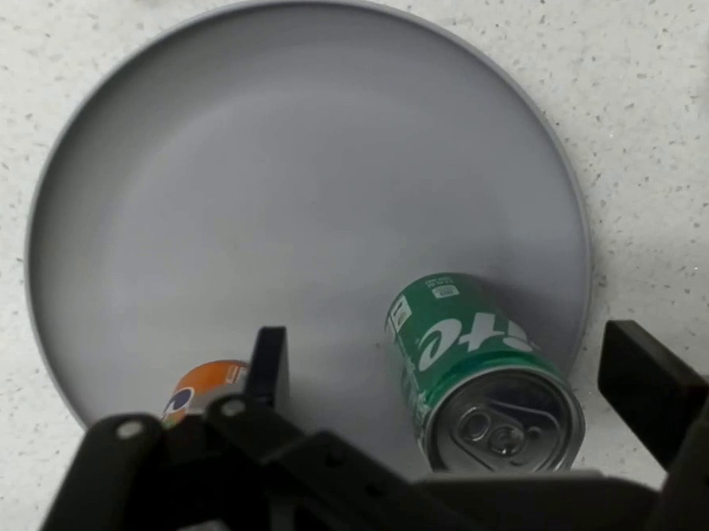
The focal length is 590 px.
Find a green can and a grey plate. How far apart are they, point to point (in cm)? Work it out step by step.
Green can: pixel (494, 406), depth ≈ 19.9 cm
Grey plate: pixel (306, 158), depth ≈ 26.8 cm
Difference in the image plane ≈ 12.0 cm
Depth difference = 26.8 − 19.9 = 6.9 cm
Total distance = √(difference in the image plane² + depth difference²) = √(12.0² + 6.9²) = 13.8 cm
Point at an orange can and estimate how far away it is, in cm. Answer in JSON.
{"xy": [218, 378], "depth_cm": 27.5}
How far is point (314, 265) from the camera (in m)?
0.284
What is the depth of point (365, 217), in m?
0.277
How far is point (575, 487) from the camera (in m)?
0.096
